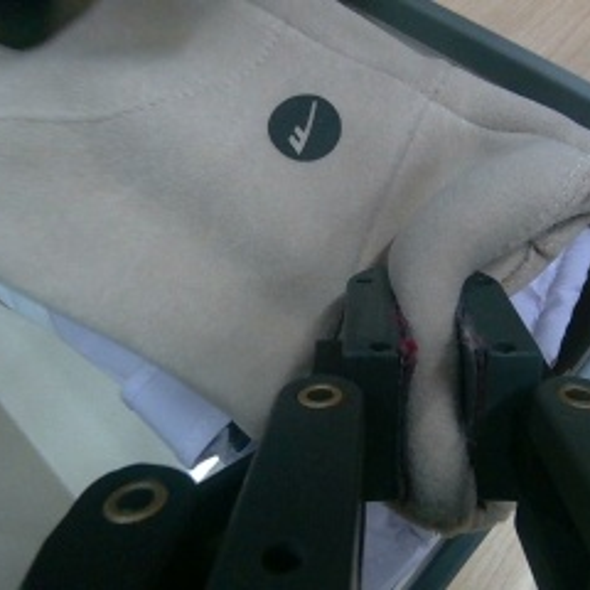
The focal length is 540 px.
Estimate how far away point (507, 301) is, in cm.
9.1
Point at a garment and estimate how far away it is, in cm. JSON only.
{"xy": [170, 165], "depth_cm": 11.2}
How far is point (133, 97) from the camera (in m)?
0.12
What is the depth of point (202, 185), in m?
0.11
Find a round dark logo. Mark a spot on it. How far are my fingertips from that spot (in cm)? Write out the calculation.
Where the fingertips would meet: pixel (414, 330), depth ~ 11.4 cm
Round dark logo: pixel (306, 116), depth ~ 12.1 cm
Forward = object depth - fingertip depth = 12.1 - 11.4 = 0.7 cm
Right of the fingertips ~ -2.4 cm
Down from the fingertips ~ -4.8 cm
Total distance = sqrt(forward**2 + right**2 + down**2) = sqrt(0.7**2 + (-2.4)**2 + (-4.8)**2) = 5.4 cm
